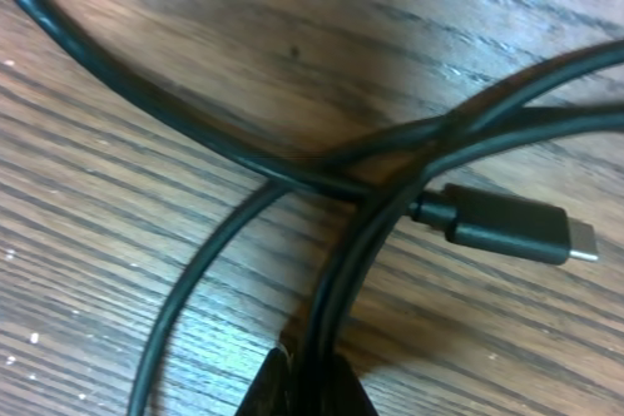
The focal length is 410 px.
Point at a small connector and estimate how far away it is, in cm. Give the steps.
Position in the image: (513, 226)
Edges: (415, 205), (594, 243)
Size in the image = √((594 − 415)² + (243 − 205)²) = 183 px
True size ≈ 3.8 cm
Depth = focal length × true size ÷ size in the image = 410 × 3.8 ÷ 183 = 8.5 cm
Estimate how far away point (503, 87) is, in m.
0.076
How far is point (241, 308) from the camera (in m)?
0.095
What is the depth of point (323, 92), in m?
0.079
